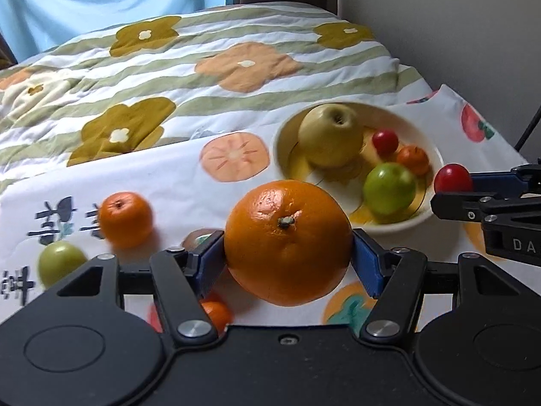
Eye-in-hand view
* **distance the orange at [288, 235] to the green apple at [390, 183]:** 19.2 cm
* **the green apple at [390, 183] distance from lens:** 28.8 cm
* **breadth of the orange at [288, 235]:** 5.3 cm
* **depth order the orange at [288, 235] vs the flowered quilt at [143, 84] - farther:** the flowered quilt
